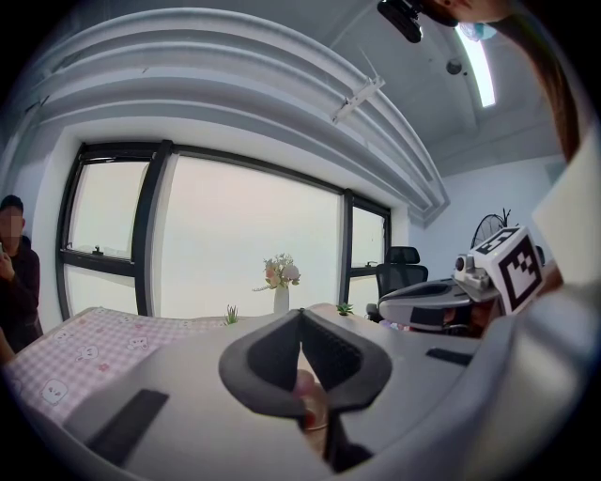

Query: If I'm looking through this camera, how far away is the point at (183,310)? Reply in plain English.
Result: Seen from the camera, the point at (183,310) lies at a depth of 78.8 cm.
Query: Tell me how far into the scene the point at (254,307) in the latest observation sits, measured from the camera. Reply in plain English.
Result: The picture puts the point at (254,307) in the latest observation at a depth of 103.1 cm.
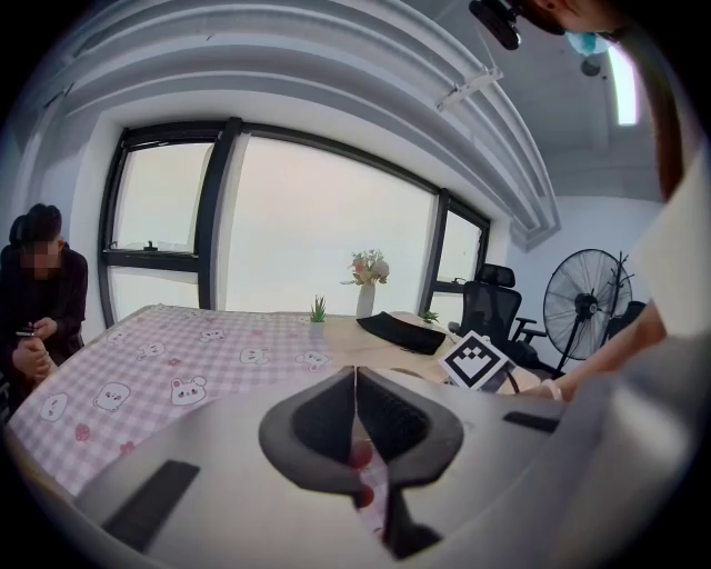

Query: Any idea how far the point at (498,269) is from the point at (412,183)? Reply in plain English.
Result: The point at (498,269) and the point at (412,183) sit about 104.6 cm from each other.
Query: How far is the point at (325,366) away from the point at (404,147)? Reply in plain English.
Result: Straight-line distance, the point at (325,366) to the point at (404,147): 124.9 cm.
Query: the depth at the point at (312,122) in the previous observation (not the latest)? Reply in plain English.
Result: The camera sees the point at (312,122) in the previous observation (not the latest) at a depth of 88.9 cm.
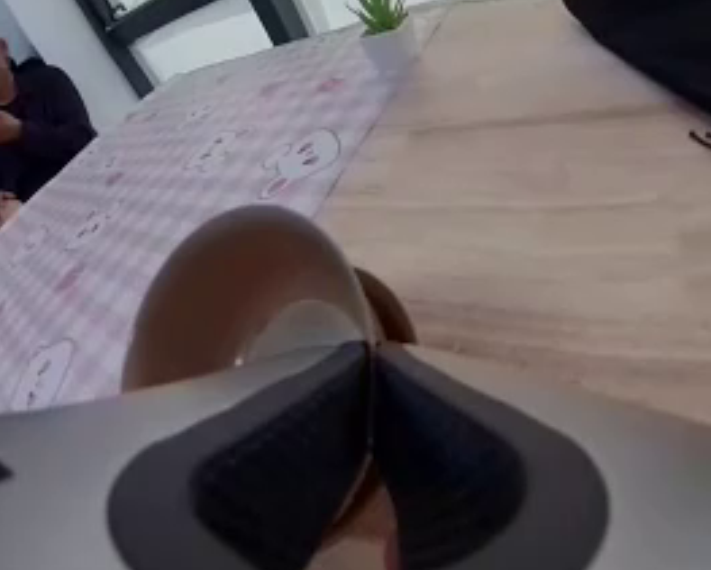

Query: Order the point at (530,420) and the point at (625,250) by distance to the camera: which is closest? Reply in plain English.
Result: Checking the point at (530,420) against the point at (625,250), the one with less depth is the point at (530,420).
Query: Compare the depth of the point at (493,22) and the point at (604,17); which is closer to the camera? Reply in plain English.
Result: Of the point at (493,22) and the point at (604,17), nearest the camera position is the point at (604,17).
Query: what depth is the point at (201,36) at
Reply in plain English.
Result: The camera is separated from the point at (201,36) by 120.2 cm.
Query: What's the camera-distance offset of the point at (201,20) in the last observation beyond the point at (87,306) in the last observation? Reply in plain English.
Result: With the point at (87,306) in the last observation set to zero depth, the point at (201,20) in the last observation sits at 77.6 cm.
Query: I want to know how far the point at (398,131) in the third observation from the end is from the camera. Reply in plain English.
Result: The point at (398,131) in the third observation from the end sits 79.1 cm from the camera.
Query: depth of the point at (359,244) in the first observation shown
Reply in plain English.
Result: Seen from the camera, the point at (359,244) in the first observation shown lies at a depth of 158.4 cm.
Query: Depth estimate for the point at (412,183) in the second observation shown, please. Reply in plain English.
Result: The point at (412,183) in the second observation shown lies at roughly 125.2 cm from the camera.
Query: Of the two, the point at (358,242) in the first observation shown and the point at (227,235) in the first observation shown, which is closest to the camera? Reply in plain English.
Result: In the depth comparison of the point at (358,242) in the first observation shown and the point at (227,235) in the first observation shown, the closer one is the point at (227,235) in the first observation shown.
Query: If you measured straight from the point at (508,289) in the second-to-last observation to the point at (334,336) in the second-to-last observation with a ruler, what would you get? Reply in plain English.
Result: A string stretched from the point at (508,289) in the second-to-last observation to the point at (334,336) in the second-to-last observation would measure 151.2 cm.
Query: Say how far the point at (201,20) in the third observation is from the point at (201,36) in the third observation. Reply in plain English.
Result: The Euclidean distance from the point at (201,20) in the third observation to the point at (201,36) in the third observation measures 7.4 cm.
